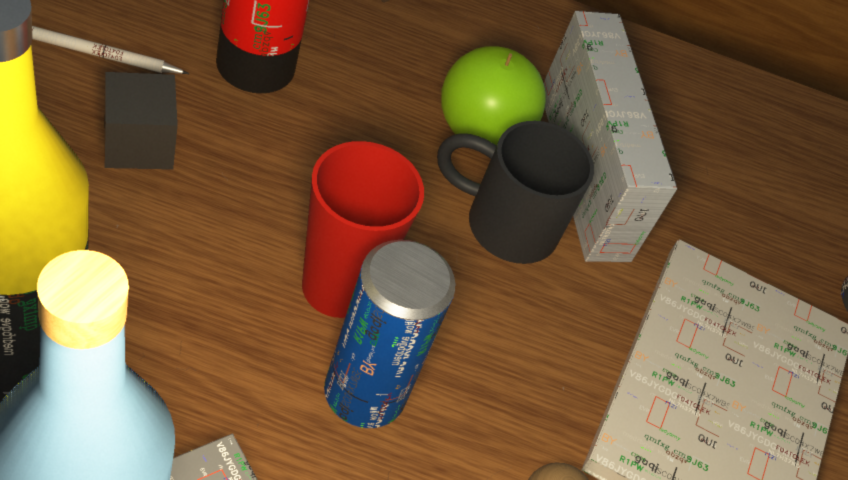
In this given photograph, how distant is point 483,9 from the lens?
1003 millimetres

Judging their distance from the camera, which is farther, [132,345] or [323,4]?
[323,4]

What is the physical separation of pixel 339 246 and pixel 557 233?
0.18 metres

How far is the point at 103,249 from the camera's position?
0.78 meters

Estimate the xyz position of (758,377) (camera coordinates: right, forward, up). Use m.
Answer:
(0.228, 0.815, -0.094)

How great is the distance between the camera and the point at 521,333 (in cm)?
81.3

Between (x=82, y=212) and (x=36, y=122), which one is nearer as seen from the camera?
(x=36, y=122)

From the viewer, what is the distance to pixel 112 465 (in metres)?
0.47

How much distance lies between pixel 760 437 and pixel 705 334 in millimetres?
81

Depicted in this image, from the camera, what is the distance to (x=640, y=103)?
84.6cm

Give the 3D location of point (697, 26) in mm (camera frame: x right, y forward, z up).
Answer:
(284, 1242, 222)

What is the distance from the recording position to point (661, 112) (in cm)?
97.7

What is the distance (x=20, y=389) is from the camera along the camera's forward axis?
47.3 centimetres

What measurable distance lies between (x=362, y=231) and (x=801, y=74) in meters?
0.72

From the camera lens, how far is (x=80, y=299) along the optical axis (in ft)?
1.33

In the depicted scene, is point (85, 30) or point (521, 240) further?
point (85, 30)

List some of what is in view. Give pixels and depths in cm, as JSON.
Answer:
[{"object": "pen", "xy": [104, 51], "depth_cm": 86.8}, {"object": "cup", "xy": [359, 198], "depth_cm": 76.7}]

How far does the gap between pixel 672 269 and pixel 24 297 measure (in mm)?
464
